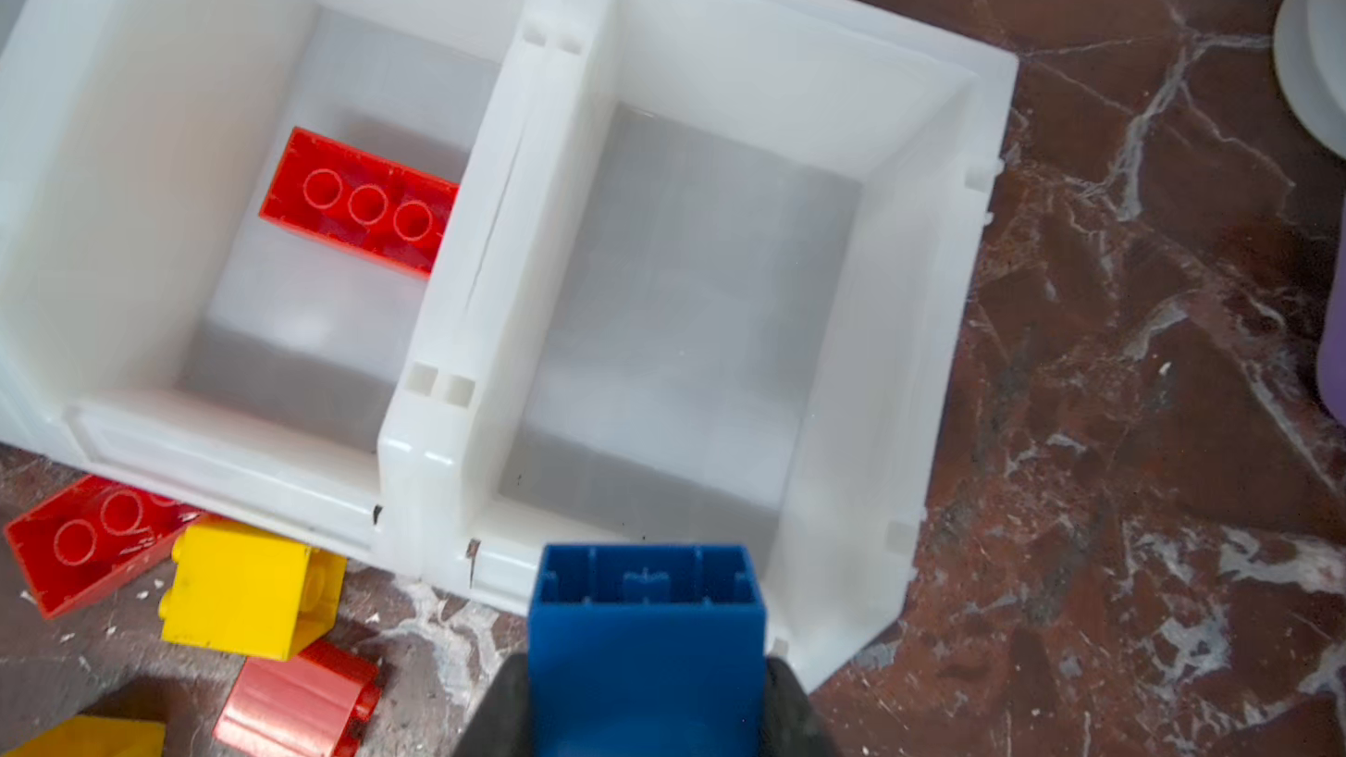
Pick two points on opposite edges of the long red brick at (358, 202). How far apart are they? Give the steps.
Real size ≈ 3.2 cm
Opposite edges: (342, 249), (376, 155)
Apparent size = √((376 - 342)² + (249 - 155)²) = 100 px
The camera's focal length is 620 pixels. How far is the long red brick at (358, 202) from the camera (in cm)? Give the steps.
Distance from the camera = focal length · real size / apparent size = 620 · 3.2 / 100 = 19.8 cm
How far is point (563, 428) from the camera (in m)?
0.23
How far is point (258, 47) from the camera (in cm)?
21.6
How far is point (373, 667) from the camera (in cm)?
21.4
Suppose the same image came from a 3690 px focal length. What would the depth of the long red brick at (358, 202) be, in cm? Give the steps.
Distance from the camera = focal length · real size / apparent size = 3690 · 3.2 / 100 = 118.1 cm
